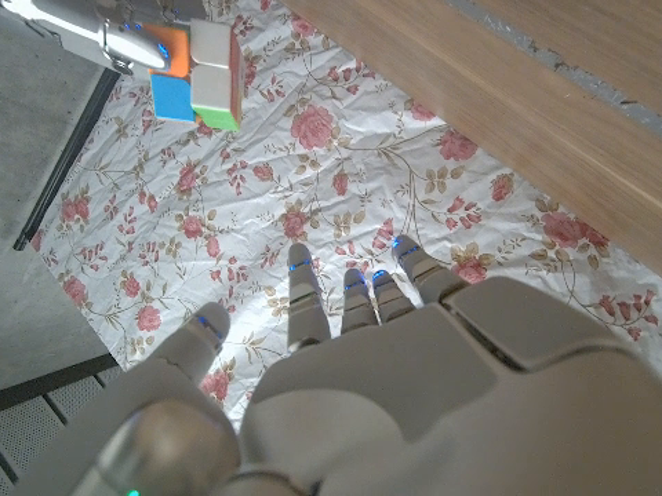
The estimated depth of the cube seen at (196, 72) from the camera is 20 cm.
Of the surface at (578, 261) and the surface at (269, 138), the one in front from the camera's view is the surface at (578, 261).
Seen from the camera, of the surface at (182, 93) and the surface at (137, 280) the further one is the surface at (137, 280).
